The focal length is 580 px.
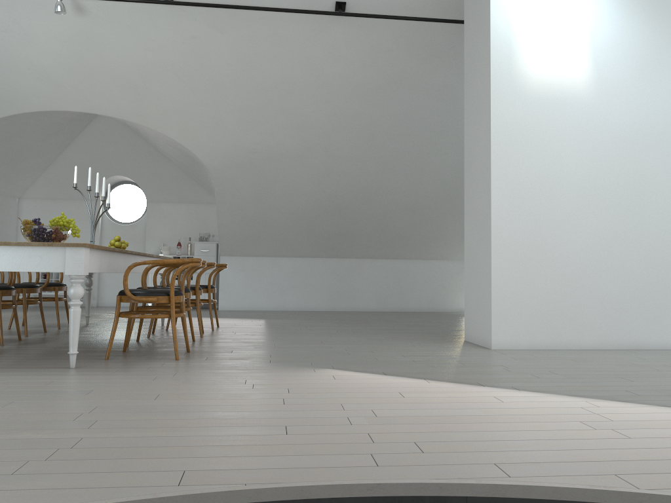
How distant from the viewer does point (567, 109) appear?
206 inches

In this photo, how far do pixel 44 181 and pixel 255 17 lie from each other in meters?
5.53

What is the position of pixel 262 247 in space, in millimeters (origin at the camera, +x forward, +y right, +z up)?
(9687, -1219, -220)

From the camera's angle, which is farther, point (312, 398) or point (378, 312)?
point (378, 312)

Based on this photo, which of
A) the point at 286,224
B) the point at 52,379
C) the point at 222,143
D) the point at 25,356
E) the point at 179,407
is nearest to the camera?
the point at 179,407

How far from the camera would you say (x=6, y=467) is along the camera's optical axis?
1.83 metres

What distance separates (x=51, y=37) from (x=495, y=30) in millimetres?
4893

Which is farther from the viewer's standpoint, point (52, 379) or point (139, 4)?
point (139, 4)

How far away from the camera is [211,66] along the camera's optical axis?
23.0 ft

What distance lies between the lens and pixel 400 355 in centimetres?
450

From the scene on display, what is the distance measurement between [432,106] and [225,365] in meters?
4.96

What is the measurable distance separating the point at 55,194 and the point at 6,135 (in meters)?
2.21

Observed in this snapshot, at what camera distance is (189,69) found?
23.0ft

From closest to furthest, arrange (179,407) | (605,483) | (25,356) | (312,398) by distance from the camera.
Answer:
1. (605,483)
2. (179,407)
3. (312,398)
4. (25,356)

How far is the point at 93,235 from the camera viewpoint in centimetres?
540

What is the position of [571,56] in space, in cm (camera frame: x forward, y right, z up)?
(527, 214, 161)

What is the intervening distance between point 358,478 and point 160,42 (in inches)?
242

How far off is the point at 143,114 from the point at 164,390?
5280 mm

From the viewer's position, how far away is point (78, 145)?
9.51 meters

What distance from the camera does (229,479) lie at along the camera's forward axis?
1.75 m

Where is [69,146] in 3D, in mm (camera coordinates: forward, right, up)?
(9505, -4359, 1436)

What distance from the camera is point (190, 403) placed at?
2.77 m

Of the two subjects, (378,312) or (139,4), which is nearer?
(139,4)
